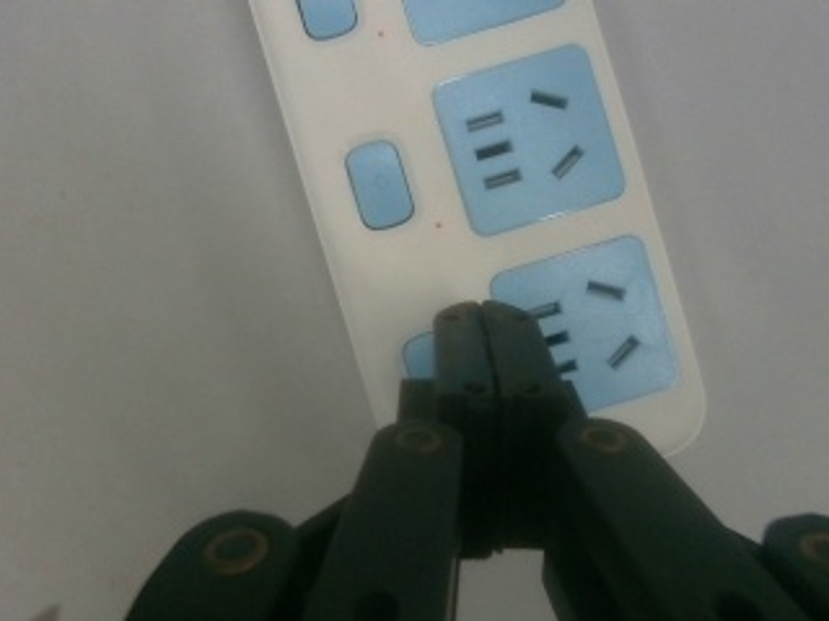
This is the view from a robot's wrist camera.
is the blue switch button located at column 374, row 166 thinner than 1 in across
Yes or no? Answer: Yes
